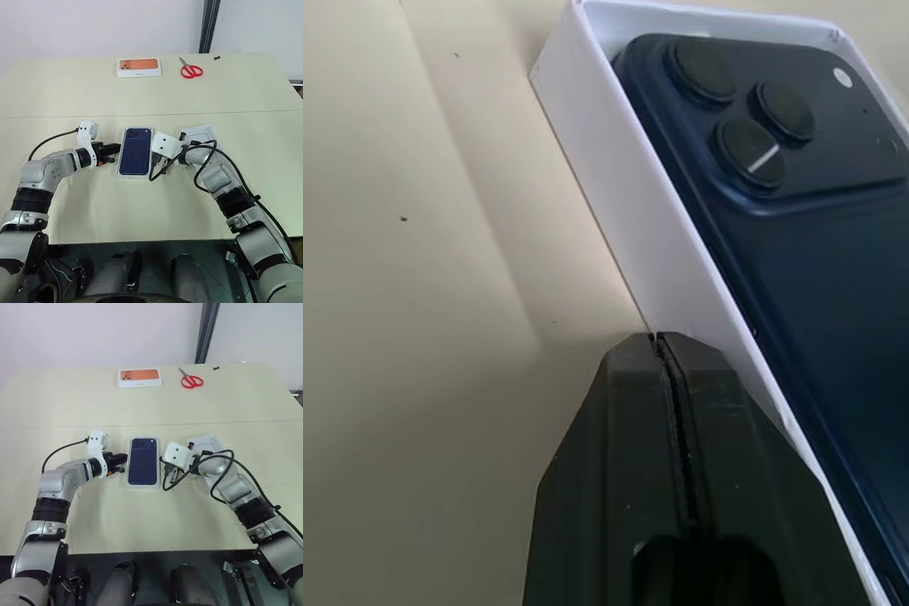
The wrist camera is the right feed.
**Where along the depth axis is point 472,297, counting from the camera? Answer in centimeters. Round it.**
10 centimeters.

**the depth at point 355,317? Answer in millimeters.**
91 millimeters.

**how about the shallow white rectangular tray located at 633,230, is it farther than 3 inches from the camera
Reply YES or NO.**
YES.

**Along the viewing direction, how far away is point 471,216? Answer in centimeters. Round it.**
11 centimeters.

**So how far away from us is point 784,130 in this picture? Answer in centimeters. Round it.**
12 centimeters.

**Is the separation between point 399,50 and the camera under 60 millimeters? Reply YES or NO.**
NO.

